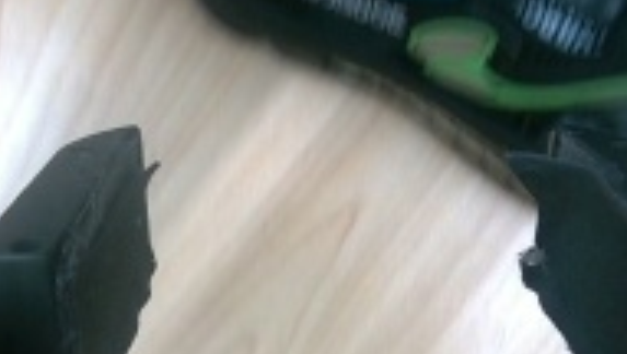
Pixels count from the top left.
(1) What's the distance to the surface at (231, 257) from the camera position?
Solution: 20.8 cm
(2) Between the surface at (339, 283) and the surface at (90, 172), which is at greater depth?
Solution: the surface at (339, 283)
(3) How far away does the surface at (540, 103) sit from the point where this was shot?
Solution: 16.0 cm
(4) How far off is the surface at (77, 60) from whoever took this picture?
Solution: 21.2 cm
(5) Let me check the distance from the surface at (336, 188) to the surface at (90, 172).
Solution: 12.1 cm
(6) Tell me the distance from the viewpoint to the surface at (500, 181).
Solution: 20.8 cm
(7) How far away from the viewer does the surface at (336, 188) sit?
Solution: 20.9 cm
